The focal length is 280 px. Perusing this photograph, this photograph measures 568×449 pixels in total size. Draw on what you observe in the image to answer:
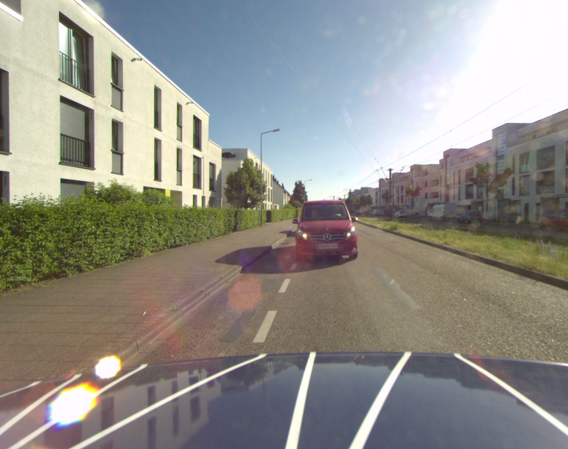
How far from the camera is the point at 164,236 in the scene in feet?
33.1

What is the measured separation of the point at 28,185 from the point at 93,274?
15.0 feet

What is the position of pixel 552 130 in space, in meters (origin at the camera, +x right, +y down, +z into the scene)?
(32.05, -11.13, 29.65)

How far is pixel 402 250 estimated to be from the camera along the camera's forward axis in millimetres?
9952

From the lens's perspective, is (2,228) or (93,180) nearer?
(2,228)

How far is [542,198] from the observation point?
25021 mm

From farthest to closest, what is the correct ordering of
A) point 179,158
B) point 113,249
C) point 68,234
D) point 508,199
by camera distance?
point 508,199 > point 179,158 > point 113,249 > point 68,234

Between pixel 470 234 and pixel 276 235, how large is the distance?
11.9 m

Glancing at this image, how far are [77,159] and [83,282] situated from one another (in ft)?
22.5

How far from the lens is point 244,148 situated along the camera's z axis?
35362 mm

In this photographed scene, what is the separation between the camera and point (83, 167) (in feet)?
38.2

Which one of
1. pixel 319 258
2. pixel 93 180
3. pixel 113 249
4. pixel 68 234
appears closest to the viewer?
pixel 68 234

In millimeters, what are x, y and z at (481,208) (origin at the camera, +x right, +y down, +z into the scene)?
(28402, -2210, 37242)

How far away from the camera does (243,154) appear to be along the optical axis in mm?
35498

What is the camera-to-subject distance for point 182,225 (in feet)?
36.9

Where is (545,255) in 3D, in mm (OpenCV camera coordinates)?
(6977, 836, 6797)

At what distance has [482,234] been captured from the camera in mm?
15587

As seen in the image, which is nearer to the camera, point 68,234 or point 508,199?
point 68,234

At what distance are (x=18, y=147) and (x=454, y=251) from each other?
13.8 meters

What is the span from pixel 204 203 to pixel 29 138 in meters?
13.5

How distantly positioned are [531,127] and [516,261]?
3791 centimetres

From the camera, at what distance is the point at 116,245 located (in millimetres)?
7830

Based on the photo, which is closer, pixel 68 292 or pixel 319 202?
pixel 68 292
